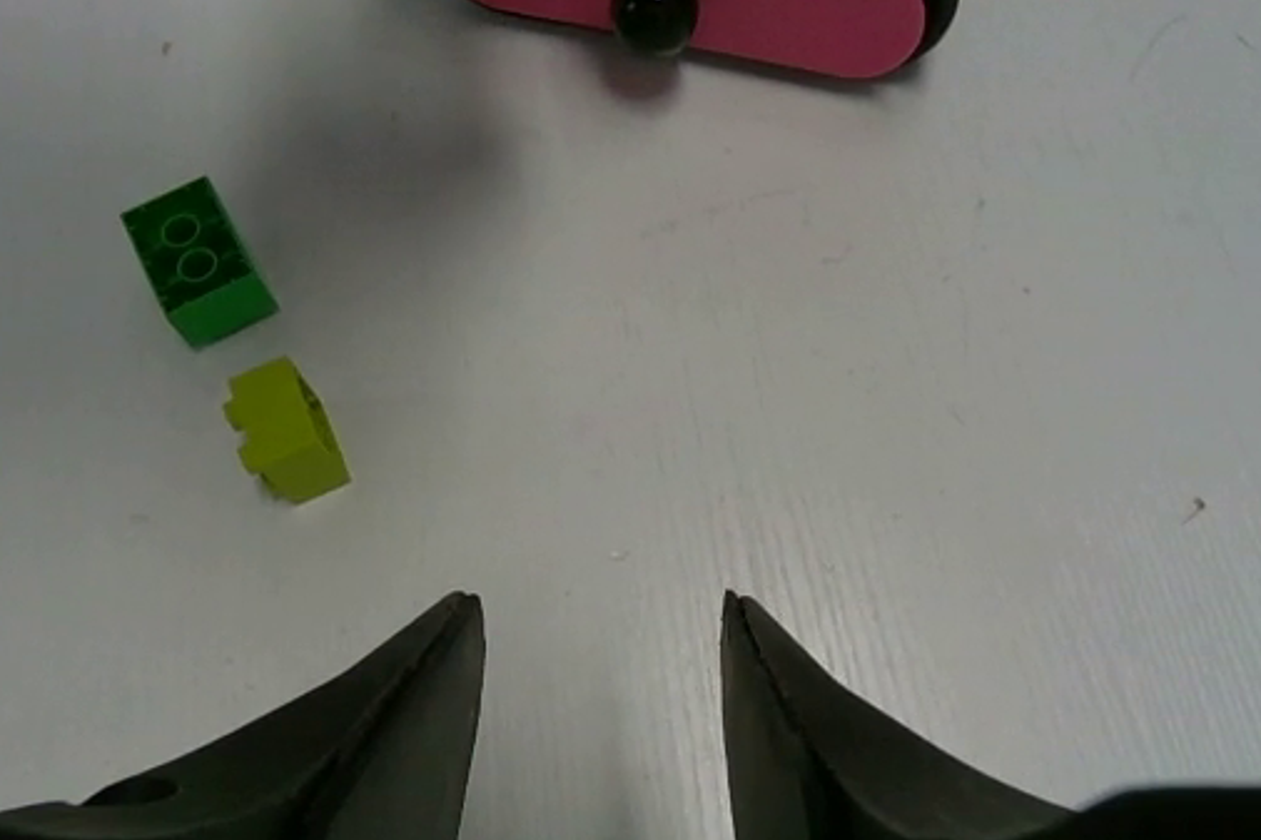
From the dark green lego @ (205, 282), is the yellow-green lego @ (287, 447) down or up in the frame?

down

From this view, does the yellow-green lego @ (287, 447) appear narrower than 10 mm? Write 1 for yes and 0 for no.

0

Is the dark green lego @ (205, 282) too wide for the fingers, given they open to 20 mm? Write 1 for yes and 0 for no.

1

